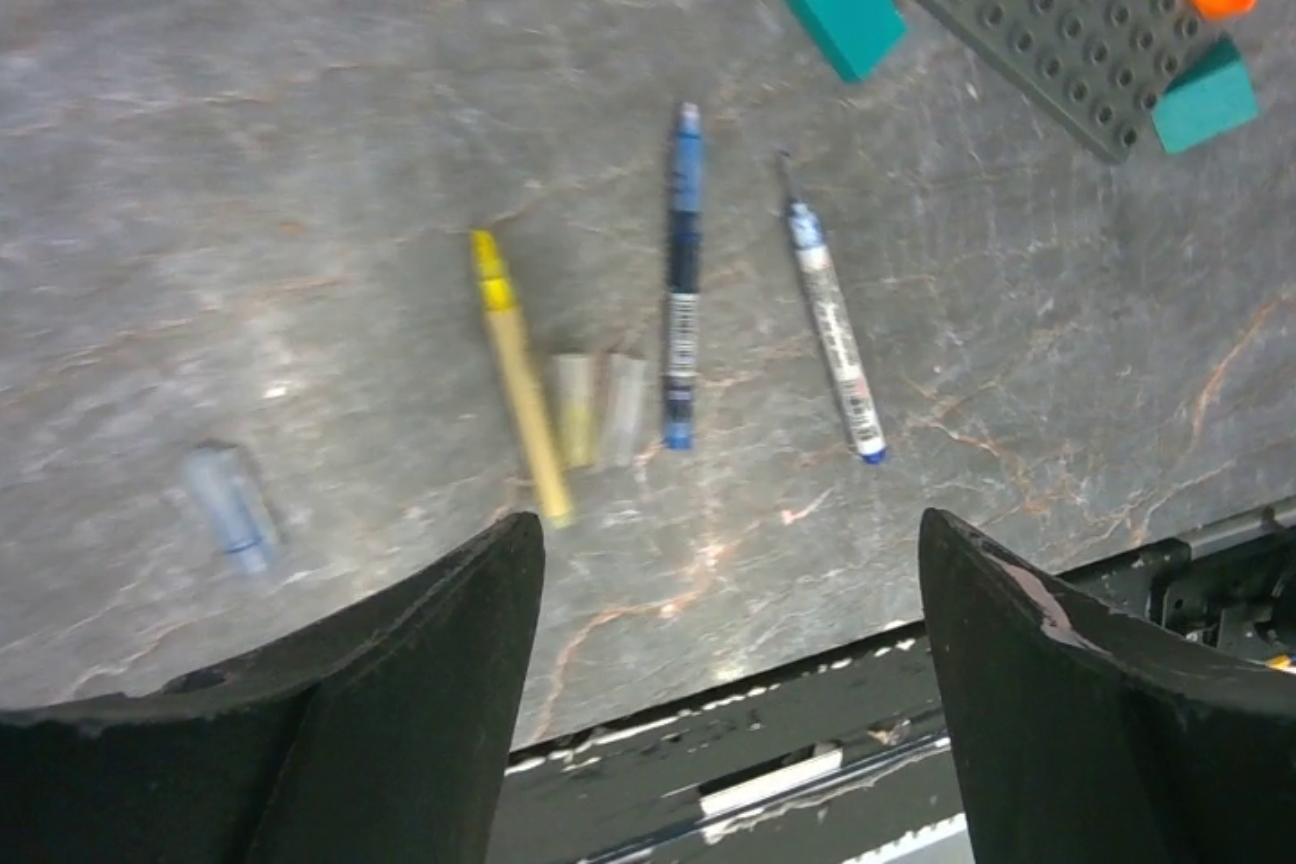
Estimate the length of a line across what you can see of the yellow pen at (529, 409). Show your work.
Real size ≈ 10.4 cm
Edges: (479, 231), (562, 524)
Size in pixels = √((562 - 479)² + (524 - 231)²) = 305 px
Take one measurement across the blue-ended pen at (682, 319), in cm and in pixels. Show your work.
Real size ≈ 11.9 cm
Edges: (678, 449), (689, 103)
Size in pixels = √((689 - 678)² + (449 - 103)²) = 346 px
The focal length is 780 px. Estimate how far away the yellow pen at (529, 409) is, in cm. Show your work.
Depth = focal length × real size / size in pixels = 780 × 10.4 / 305 = 26.6 cm
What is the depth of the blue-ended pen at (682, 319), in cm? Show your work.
Depth = focal length × real size / size in pixels = 780 × 11.9 / 346 = 26.8 cm
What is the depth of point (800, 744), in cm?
35.6
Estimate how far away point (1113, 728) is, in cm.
7.2
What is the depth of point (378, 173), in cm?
23.8
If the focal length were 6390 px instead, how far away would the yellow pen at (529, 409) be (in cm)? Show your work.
Depth = focal length × real size / size in pixels = 6390 × 10.4 / 305 = 217.9 cm
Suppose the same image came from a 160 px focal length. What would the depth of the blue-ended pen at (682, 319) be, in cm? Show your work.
Depth = focal length × real size / size in pixels = 160 × 11.9 / 346 = 5.5 cm
